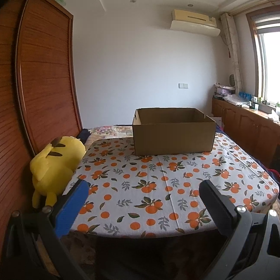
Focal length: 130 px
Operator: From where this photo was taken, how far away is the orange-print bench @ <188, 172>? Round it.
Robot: 38 centimetres
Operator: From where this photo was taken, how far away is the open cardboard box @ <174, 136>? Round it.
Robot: 44 centimetres
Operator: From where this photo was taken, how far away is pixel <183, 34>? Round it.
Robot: 162 centimetres
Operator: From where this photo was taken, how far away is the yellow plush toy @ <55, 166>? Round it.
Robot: 54 centimetres
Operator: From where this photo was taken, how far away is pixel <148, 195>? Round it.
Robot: 31 centimetres
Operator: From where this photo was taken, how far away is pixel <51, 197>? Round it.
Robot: 46 centimetres
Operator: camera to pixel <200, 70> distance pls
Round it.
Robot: 190 centimetres
